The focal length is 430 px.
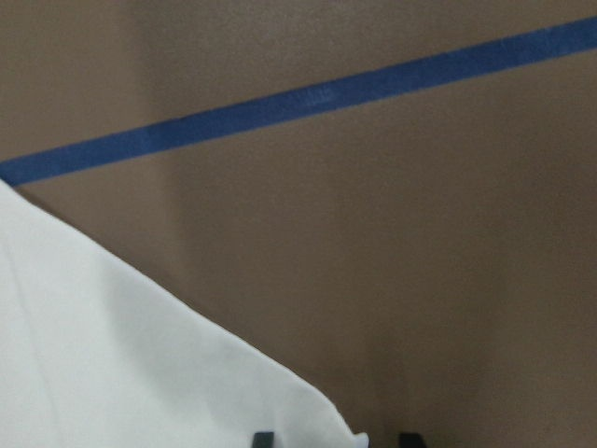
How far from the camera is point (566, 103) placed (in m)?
0.14

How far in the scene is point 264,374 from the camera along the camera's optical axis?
15.5cm

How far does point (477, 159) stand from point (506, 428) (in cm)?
9.6

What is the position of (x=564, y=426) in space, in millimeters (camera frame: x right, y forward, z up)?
(93, 150, -71)

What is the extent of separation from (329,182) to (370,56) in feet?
0.15

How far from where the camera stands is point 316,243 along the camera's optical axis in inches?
6.05

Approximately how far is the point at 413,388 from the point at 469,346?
0.081 feet

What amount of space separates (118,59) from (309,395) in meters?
0.14

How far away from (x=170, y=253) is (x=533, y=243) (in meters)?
0.13

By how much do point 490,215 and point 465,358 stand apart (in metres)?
0.05

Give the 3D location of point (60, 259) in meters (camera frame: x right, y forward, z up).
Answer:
(-0.088, 0.158, -0.013)

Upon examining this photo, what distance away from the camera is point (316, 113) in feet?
0.49

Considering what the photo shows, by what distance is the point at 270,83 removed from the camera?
151mm

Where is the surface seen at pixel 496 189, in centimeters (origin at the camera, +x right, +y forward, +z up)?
(6.7, 14.7, 1.1)

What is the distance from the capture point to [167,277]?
15.9cm

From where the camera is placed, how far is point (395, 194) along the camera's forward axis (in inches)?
5.91

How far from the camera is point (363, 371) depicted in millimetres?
155

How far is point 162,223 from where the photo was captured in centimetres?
15.8
